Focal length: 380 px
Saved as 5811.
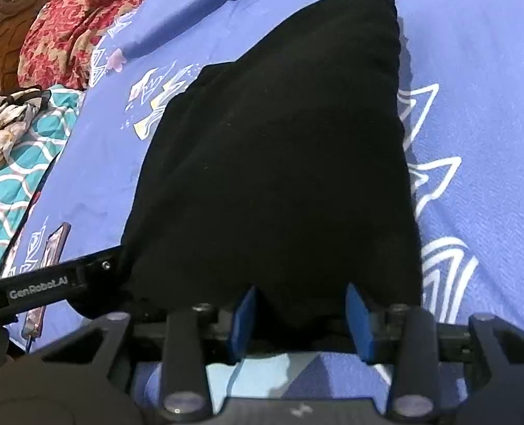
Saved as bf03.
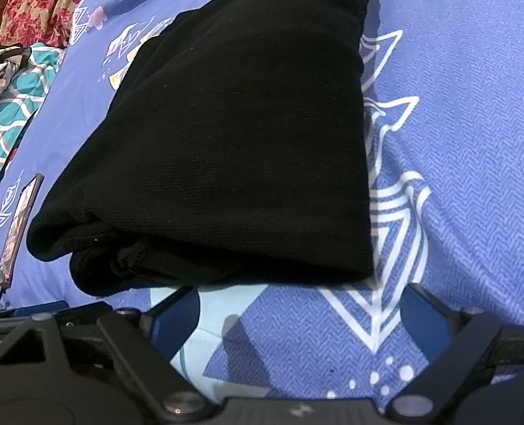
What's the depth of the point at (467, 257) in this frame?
130 millimetres
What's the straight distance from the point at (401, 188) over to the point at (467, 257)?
47 millimetres
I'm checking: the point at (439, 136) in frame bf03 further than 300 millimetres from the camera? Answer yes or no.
No
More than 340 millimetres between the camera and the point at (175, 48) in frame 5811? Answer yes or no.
Yes
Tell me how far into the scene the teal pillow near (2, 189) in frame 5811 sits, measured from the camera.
717 millimetres
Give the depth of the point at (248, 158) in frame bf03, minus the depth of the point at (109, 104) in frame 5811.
-538 millimetres
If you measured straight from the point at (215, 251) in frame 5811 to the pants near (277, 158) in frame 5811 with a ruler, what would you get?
49 millimetres
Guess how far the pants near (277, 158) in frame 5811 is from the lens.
170 millimetres
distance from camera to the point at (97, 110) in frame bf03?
446 millimetres
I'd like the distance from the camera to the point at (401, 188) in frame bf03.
165 millimetres
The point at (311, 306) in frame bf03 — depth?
167 millimetres
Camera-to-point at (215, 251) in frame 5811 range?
169 millimetres
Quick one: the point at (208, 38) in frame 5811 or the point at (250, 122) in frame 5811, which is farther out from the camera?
The point at (208, 38) in frame 5811
